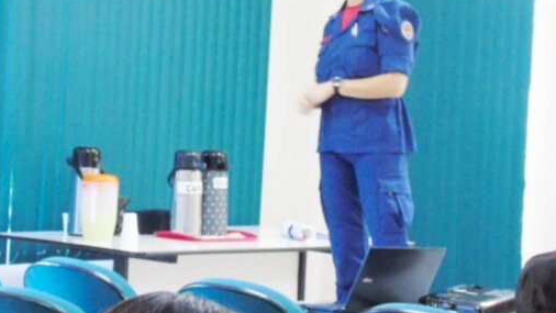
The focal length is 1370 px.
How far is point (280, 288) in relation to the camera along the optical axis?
24.1 ft

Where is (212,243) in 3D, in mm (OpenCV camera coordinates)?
(-298, 396, 6270)

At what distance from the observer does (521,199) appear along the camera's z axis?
284 inches

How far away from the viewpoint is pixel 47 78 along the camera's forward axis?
21.6 ft

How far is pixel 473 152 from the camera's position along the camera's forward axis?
7.33 m

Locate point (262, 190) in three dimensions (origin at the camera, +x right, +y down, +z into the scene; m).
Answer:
(-0.09, 0.19, 7.51)

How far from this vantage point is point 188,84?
7.10m

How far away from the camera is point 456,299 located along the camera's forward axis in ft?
17.7

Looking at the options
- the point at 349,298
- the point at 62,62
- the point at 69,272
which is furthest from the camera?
the point at 62,62

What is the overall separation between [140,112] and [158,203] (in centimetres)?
49

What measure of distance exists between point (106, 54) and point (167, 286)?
4.01 ft

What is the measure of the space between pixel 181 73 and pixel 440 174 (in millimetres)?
1504

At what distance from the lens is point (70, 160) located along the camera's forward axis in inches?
254

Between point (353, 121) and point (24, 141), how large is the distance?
73.4 inches

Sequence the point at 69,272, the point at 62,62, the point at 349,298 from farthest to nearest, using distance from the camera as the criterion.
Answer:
the point at 62,62 > the point at 349,298 > the point at 69,272

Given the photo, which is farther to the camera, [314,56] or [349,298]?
[314,56]

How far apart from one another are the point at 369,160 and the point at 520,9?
85.3 inches

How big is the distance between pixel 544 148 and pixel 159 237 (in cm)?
214

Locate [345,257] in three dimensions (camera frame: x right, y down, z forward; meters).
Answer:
(0.27, 0.40, 5.52)

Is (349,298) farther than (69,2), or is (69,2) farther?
(69,2)

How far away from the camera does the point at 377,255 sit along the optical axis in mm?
4888

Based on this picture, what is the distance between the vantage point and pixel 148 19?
6.93 metres

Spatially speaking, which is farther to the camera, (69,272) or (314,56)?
(314,56)
